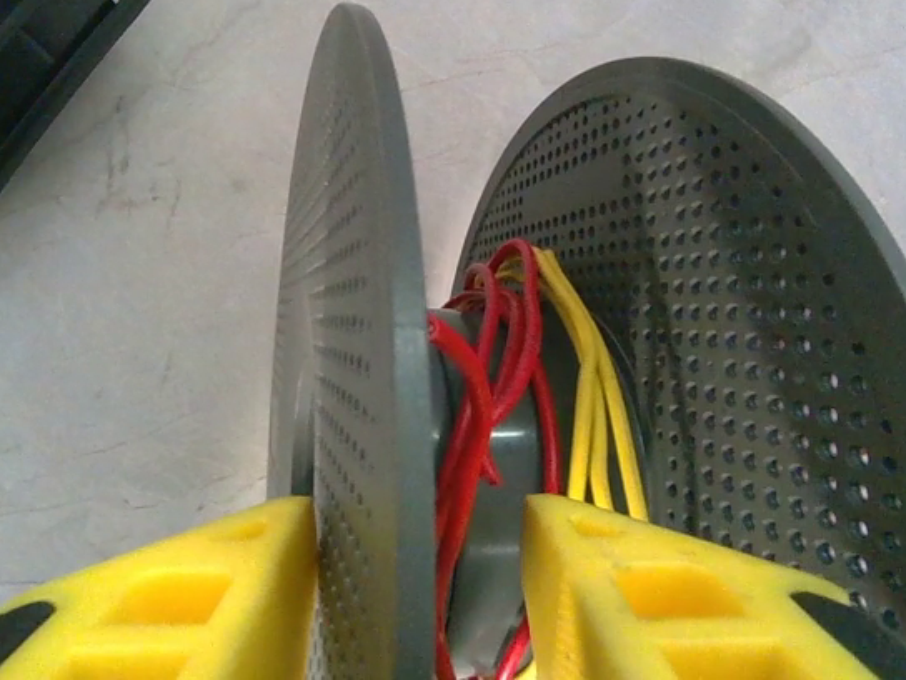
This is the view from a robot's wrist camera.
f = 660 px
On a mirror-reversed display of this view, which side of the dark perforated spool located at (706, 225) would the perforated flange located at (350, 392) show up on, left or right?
Right
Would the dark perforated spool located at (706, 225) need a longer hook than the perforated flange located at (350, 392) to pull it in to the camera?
Yes
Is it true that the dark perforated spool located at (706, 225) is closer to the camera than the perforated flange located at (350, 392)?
No
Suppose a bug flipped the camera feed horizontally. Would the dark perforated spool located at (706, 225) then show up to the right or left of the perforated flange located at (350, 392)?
Left
